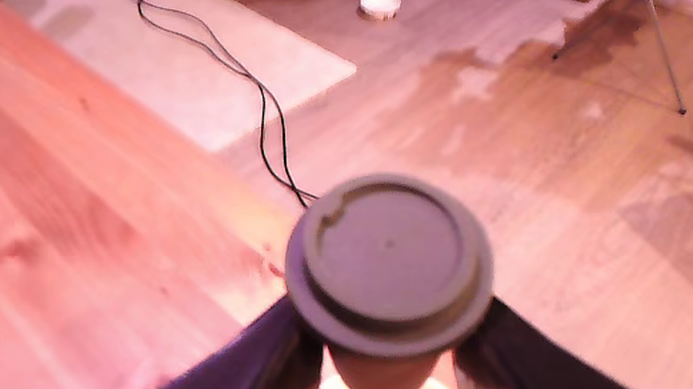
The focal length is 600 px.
The physical width of the coffee capsule at pixel <389, 267> comes out to 0.035 m.
Relative to the camera, the coffee capsule at pixel <389, 267> sits at a depth of 0.098 m.
